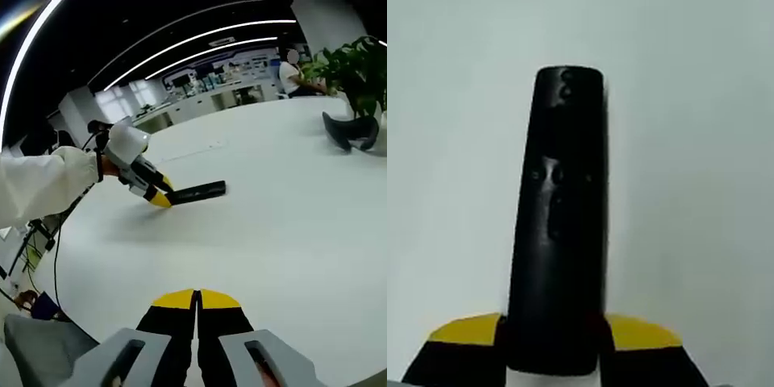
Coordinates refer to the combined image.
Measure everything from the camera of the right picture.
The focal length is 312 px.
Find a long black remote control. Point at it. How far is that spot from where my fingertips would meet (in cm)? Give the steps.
Where the fingertips would meet: at (550, 279), depth ~ 12.4 cm
Long black remote control: at (555, 208), depth ~ 12.5 cm
Forward = object depth - fingertip depth = 12.5 - 12.4 = 0.1 cm
Right of the fingertips ~ 0.2 cm
Down from the fingertips ~ -3.1 cm
Distance = sqrt(forward**2 + right**2 + down**2) = sqrt(0.1**2 + 0.2**2 + (-3.1)**2) = 3.1 cm
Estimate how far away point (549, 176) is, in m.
0.131
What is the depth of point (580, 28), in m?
0.209
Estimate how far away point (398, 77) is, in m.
0.195
